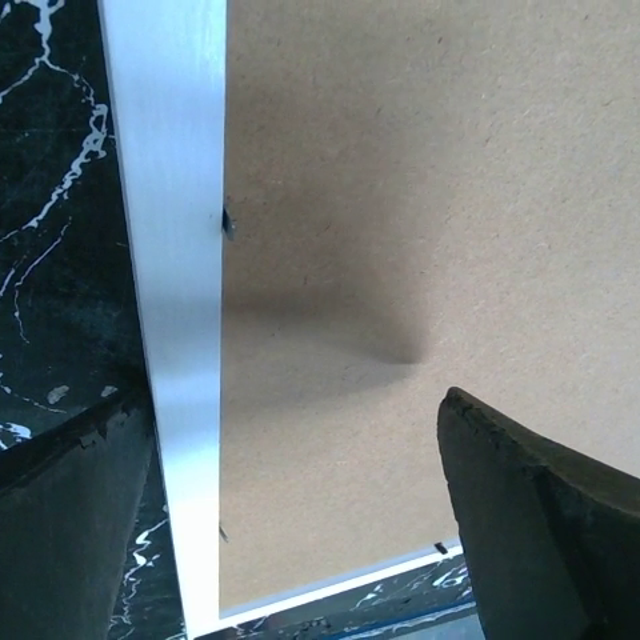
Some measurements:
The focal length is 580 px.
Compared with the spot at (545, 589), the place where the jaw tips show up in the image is higher.
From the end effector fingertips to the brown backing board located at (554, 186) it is 3 inches.
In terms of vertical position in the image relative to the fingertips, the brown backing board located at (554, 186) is further up.
